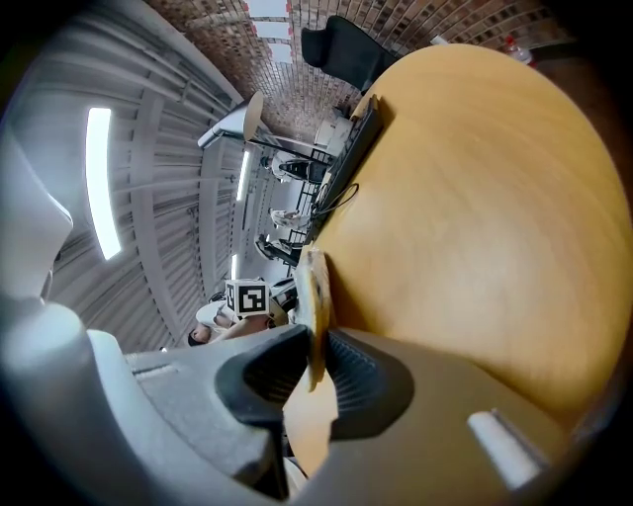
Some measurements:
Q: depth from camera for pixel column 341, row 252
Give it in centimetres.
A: 21.2 cm
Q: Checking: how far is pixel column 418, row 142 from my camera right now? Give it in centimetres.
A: 8.9 cm
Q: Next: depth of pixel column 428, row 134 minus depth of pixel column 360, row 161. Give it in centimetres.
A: -13.4 cm
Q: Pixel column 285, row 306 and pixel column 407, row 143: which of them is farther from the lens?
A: pixel column 285, row 306
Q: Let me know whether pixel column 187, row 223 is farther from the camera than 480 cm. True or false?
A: false
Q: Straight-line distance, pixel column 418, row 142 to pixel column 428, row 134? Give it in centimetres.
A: 1.1 cm
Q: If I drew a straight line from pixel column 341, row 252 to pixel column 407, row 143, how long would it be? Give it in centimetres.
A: 15.3 cm
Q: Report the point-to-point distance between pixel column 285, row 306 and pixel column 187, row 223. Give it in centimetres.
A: 346.6 cm
